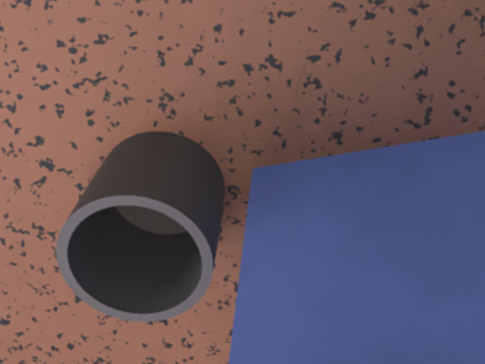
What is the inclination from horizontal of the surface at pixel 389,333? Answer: Around 90°
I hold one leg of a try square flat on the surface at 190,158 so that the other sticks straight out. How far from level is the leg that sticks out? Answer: Around 2°
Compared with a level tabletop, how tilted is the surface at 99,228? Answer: Around 89°
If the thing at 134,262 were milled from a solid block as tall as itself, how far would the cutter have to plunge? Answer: Around 4.9 cm
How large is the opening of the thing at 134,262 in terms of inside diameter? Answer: Around 4.8 cm
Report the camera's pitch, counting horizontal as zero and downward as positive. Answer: Around 59°
